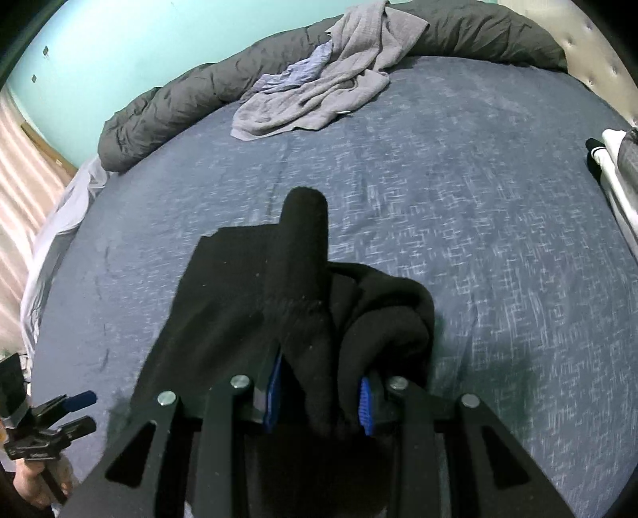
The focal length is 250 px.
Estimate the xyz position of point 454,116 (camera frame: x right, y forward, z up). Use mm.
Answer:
(218, 287, 247)

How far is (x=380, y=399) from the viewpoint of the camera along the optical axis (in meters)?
0.069

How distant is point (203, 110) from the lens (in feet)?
1.960

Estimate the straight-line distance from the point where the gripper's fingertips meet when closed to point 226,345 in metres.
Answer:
0.058

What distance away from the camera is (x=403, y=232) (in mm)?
220

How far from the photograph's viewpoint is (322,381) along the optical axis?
0.090m

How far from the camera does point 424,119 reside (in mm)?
300

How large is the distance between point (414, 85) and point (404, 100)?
0.282ft

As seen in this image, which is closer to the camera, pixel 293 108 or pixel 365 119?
pixel 365 119

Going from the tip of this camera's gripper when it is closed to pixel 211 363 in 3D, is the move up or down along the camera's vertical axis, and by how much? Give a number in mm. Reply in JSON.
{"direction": "down", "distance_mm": 22}

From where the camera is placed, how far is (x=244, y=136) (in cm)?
43.7

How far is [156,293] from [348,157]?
1.048ft

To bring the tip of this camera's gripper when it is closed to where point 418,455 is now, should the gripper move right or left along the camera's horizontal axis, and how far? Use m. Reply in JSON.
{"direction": "right", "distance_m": 0.024}

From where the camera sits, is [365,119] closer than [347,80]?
Yes

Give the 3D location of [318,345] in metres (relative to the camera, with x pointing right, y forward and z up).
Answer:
(0.000, 0.092, -0.029)

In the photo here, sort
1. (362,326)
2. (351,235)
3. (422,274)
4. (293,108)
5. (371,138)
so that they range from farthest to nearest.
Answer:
(293,108)
(371,138)
(351,235)
(422,274)
(362,326)

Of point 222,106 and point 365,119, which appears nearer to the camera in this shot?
point 365,119

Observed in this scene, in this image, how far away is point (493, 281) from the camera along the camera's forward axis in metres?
0.167

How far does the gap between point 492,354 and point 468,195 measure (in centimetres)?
16.3

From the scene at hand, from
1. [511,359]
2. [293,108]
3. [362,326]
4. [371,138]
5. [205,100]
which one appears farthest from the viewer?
[205,100]

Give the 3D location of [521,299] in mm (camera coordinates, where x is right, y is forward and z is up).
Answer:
(170, 151, -24)

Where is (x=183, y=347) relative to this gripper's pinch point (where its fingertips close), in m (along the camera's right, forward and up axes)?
(-0.094, 0.015, -0.017)

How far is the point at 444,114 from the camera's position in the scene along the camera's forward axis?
29.7 cm

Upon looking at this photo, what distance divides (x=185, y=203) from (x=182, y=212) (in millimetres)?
25

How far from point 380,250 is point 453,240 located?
71mm

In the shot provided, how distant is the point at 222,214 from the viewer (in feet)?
1.039

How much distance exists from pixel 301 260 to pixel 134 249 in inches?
17.26
